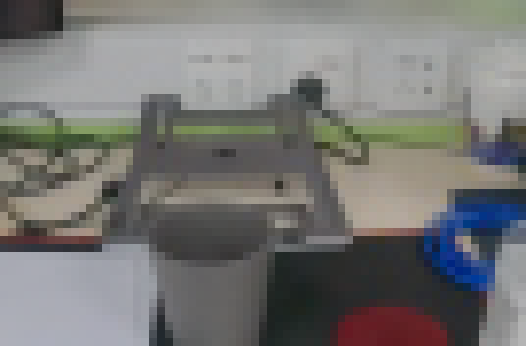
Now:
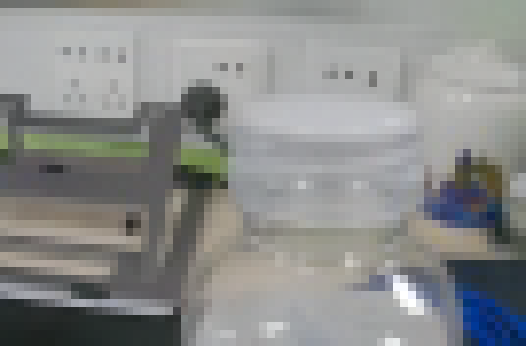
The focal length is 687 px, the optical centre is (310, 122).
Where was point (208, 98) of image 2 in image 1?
[313, 86]
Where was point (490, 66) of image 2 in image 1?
[519, 58]
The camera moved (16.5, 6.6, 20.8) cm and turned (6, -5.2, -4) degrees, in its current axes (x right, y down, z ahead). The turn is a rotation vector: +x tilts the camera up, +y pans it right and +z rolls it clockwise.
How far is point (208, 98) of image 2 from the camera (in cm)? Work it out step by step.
Match in image 1: (313, 86)
Lens distortion: small
Without the rotation = (313, 86) rotated by (-6, 5.2, 4) degrees = (376, 160)
Disparity in x = 376 − 208 = 168 px
Pixels from centre = 376 − 310 = 66 px
Depth = (focal length × move right − pixels from centre × move ahead) / disparity = (687 × 16.5 − 66 × 20.8) / 168 = (11335.5 − 1372.8) / 168 = 9962.7 / 168 = 59.3 cm
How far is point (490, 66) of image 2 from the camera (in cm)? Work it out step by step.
Match in image 1: (519, 58)
Lens distortion: too large to triangulate
Depth by eye ≈ 49.9 cm
